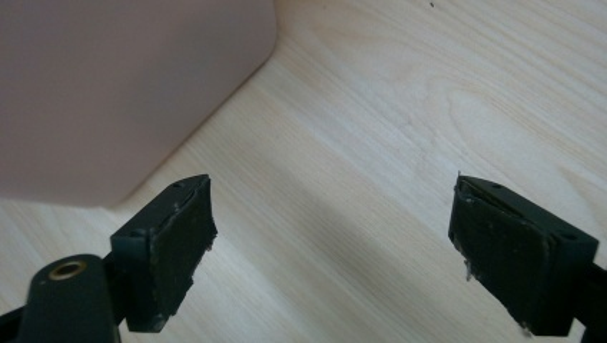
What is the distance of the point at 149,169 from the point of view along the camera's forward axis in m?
0.165

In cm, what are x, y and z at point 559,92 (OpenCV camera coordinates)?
(14.1, -4.3, 17.0)

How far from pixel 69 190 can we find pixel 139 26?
0.251 ft

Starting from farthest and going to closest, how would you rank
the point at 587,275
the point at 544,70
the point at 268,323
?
the point at 544,70, the point at 268,323, the point at 587,275

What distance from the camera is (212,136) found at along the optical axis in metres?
0.175

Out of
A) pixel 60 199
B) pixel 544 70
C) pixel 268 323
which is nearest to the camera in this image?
pixel 60 199

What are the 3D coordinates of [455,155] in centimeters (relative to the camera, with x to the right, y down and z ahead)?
(8.2, -0.9, 16.5)

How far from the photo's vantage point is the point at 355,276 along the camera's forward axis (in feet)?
0.508

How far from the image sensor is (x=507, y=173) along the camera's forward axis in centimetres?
16.2

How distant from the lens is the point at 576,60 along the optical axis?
173mm

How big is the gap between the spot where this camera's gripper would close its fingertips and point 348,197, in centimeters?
5.4

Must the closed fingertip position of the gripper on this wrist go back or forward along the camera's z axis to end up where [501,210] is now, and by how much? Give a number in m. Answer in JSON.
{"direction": "back", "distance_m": 0.039}

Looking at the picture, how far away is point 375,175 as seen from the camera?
16.6cm

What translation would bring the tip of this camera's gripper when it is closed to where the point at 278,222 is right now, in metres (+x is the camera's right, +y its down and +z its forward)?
(-0.022, 0.020, 0.050)

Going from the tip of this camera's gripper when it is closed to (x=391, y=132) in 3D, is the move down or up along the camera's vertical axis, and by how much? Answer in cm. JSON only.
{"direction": "up", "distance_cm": 2.8}

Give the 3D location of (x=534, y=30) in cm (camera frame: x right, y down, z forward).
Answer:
(13.4, -8.2, 17.9)

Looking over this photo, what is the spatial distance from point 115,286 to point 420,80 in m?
0.171

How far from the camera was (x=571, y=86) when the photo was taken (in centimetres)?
17.0

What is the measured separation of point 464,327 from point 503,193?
3.93 inches

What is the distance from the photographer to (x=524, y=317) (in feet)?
0.221

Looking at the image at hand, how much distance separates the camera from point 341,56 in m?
0.182

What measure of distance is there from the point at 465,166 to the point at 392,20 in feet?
0.315

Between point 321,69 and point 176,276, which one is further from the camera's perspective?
point 321,69

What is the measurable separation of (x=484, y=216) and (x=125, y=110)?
0.129 metres

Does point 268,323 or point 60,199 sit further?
point 268,323

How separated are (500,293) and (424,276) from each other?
0.271ft

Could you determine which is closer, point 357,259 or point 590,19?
point 357,259
